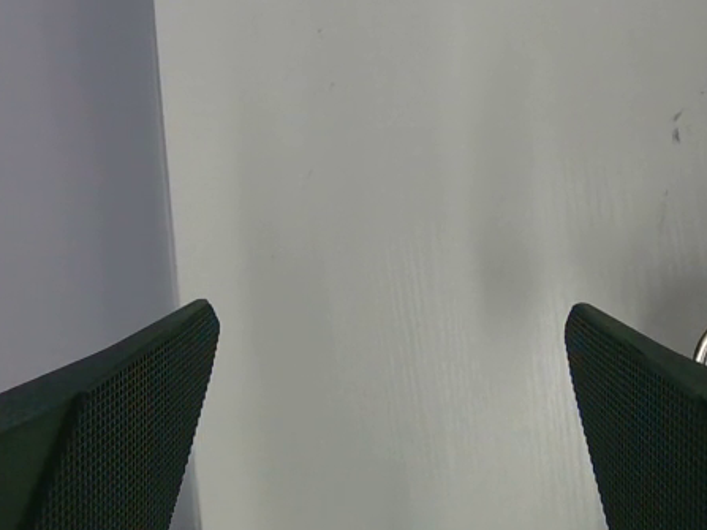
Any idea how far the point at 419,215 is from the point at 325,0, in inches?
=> 5.1 inches
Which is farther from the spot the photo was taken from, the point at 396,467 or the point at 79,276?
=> the point at 79,276
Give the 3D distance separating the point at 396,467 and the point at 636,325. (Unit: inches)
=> 5.6 inches
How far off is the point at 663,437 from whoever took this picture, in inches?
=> 3.8 inches
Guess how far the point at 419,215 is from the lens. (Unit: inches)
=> 12.2 inches
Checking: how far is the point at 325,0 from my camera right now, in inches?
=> 12.9 inches
